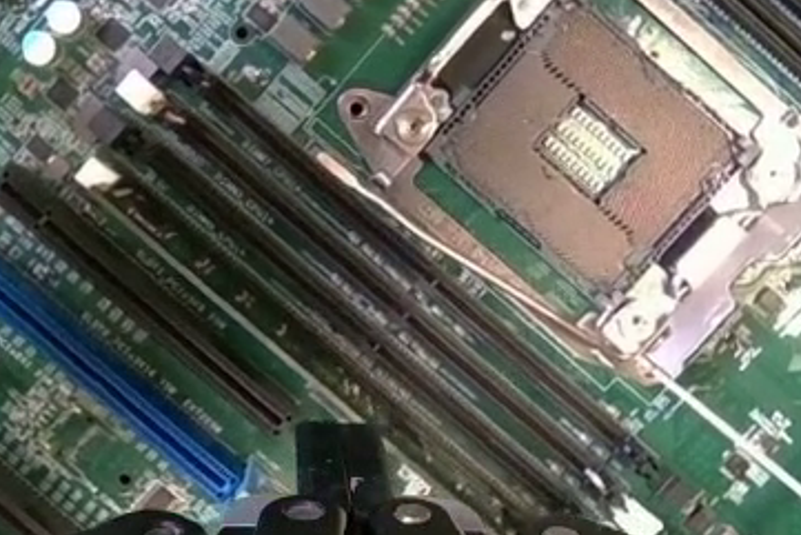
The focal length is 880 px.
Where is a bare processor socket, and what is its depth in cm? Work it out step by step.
Position in the image: (593, 138)
Edge pixels: (455, 31), (735, 283)
Apparent size = √((735 - 455)² + (283 - 31)²) = 377 px
Real size ≈ 8.5 cm
Distance = focal length · real size / apparent size = 880 · 8.5 / 377 = 19.8 cm
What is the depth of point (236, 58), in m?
0.208
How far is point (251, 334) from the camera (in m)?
0.213
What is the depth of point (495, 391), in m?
0.208
